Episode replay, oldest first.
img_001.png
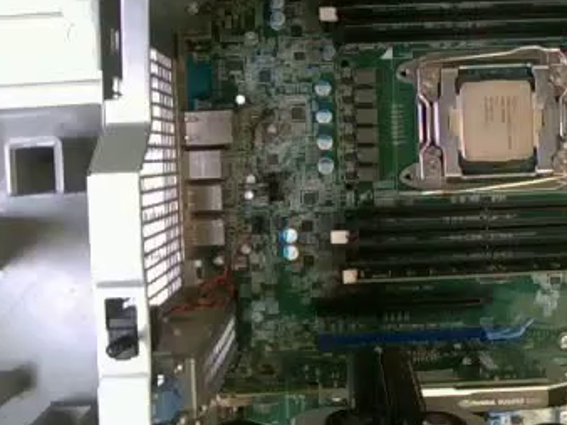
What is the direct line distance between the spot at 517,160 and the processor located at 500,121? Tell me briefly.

About 2.3 centimeters, straight-line.

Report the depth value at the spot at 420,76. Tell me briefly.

Maybe 34.5 centimeters.

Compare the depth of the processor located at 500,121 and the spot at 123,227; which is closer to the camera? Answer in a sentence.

The nearer one is the spot at 123,227.

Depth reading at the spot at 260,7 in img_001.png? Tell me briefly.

Maybe 35.3 centimeters.

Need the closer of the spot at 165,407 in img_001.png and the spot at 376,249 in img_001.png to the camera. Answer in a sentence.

The spot at 165,407 in img_001.png is nearer.

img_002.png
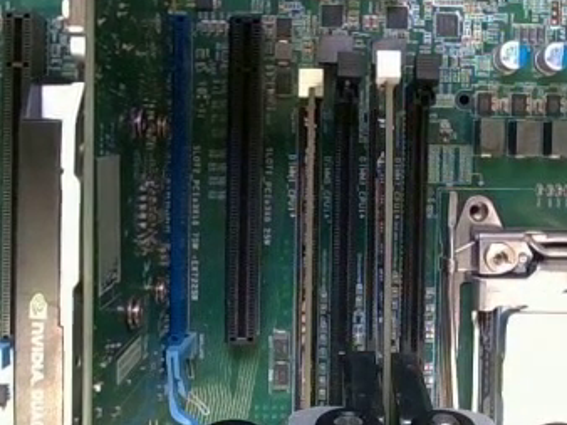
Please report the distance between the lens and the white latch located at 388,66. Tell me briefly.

About 16.9 centimeters.

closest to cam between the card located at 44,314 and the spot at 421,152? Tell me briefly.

The card located at 44,314.

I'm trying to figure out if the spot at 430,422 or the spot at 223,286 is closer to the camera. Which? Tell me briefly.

the spot at 430,422

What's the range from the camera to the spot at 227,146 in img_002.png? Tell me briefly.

18.9 centimeters.

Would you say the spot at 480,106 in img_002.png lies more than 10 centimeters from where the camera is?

yes

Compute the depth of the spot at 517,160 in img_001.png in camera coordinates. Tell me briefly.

Depth: 34.3 centimeters.

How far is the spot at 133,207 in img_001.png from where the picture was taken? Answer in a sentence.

It's about 21.2 centimeters away.

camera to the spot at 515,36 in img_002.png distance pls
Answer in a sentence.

It's roughly 18.5 centimeters from the lens.

